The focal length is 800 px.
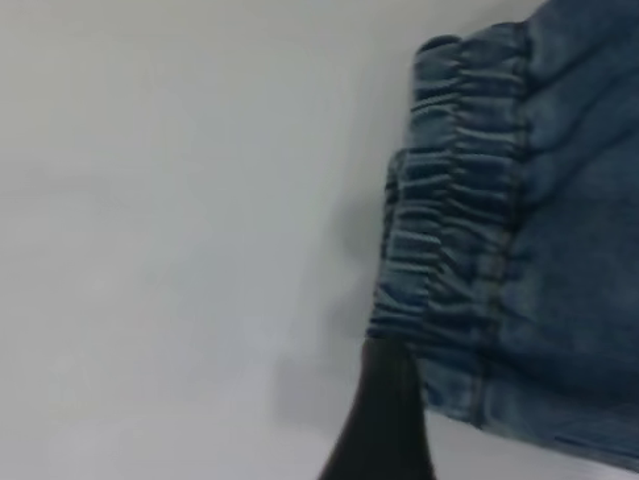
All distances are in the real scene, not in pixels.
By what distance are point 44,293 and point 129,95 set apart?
0.092 metres

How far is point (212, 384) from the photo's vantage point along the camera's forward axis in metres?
0.329

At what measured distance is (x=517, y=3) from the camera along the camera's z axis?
323 millimetres

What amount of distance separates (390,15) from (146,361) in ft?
0.573

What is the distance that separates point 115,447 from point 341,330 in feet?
0.345

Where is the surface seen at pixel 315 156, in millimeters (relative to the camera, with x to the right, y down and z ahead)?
(-2, -35, 331)

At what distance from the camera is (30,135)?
35.2cm

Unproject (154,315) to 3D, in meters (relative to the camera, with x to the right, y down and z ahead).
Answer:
(-0.069, 0.032, 0.337)

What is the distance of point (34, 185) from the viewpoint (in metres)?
0.350

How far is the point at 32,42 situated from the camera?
355 mm

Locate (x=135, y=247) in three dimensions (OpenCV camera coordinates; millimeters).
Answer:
(-78, 3, 341)

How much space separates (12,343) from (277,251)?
0.121m

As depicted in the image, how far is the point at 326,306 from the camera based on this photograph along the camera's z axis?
1.066 ft

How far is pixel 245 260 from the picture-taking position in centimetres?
33.2

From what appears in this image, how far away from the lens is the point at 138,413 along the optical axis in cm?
33.3

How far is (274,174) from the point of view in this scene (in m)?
0.333

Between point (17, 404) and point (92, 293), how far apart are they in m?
0.056

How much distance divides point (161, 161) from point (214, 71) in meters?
0.044
